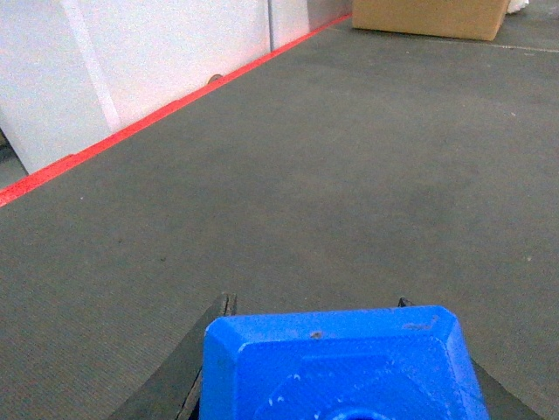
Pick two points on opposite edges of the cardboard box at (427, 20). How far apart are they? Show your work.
Real size: about 45.9 cm
Endpoints: (353, 20), (502, 20)
Apparent size = 502 - 353 = 149 px
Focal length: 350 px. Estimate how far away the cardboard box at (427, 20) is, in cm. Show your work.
Distance = focal length * real size / apparent size = 350 * 45.9 / 149 = 107.8 cm
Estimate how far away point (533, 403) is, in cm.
27.0
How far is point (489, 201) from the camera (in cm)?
46.9
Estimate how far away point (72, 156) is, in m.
0.610
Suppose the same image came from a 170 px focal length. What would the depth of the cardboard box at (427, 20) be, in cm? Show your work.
Distance = focal length * real size / apparent size = 170 * 45.9 / 149 = 52.4 cm
